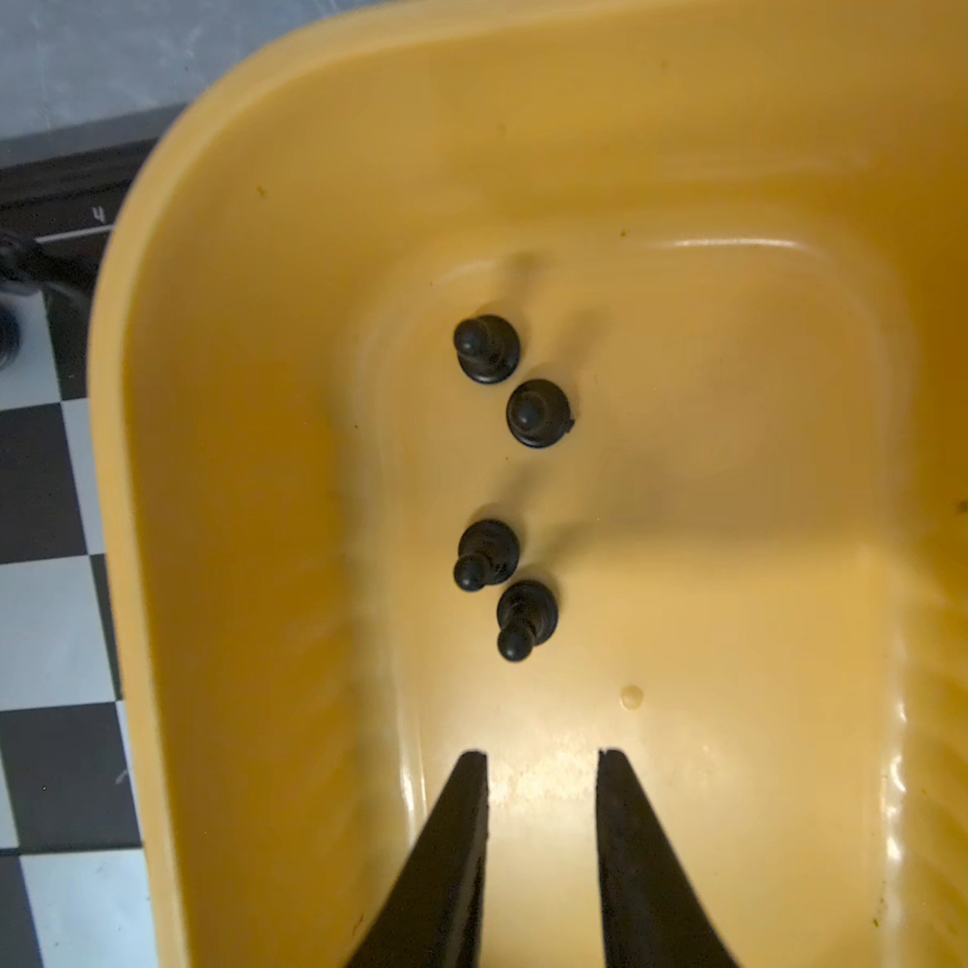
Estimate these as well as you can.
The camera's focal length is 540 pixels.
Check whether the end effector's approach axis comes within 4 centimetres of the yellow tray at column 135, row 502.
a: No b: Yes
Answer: a
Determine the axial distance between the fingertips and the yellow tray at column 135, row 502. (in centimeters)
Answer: 1.1 centimetres.
